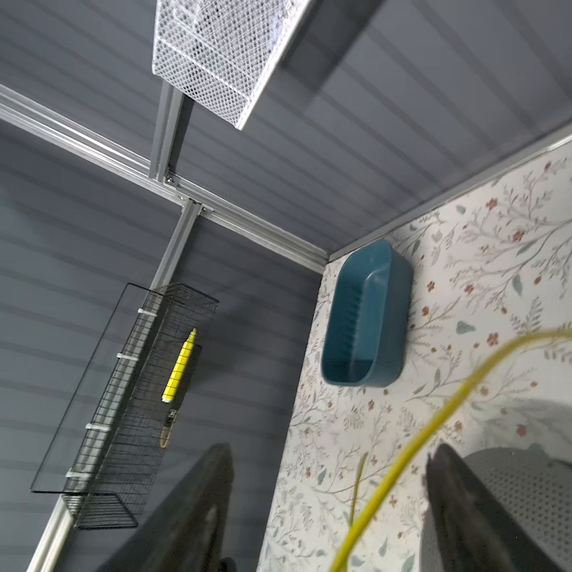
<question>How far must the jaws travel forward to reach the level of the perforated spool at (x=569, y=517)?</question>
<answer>7.0 centimeters</answer>
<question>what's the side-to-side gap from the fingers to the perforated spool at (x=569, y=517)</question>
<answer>17.3 centimeters right</answer>
